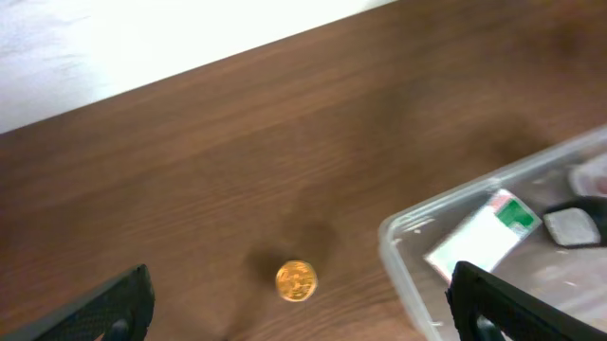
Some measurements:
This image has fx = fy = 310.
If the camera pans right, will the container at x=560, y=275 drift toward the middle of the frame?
yes
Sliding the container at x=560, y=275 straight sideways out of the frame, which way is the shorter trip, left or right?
right
